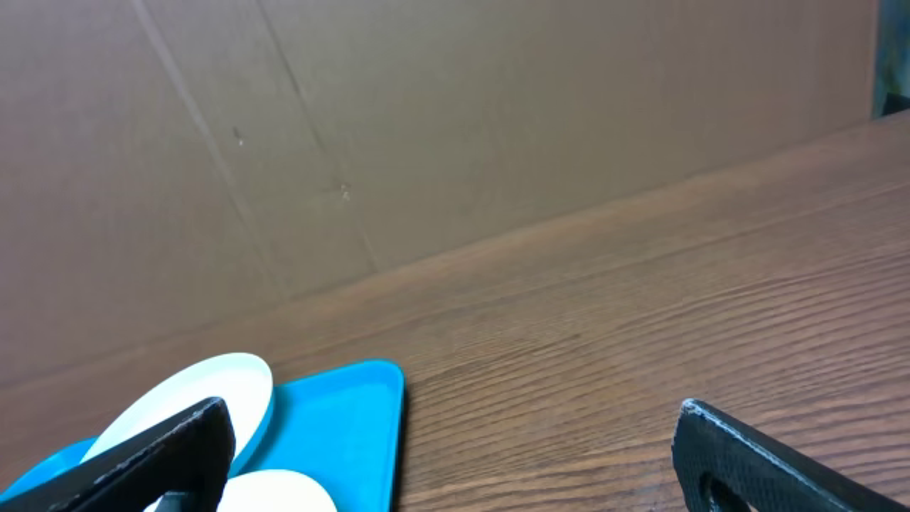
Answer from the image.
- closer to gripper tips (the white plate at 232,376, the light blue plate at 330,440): The light blue plate.
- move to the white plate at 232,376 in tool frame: Left: 22.3 cm, then down: 23.4 cm, then forward: 29.8 cm.
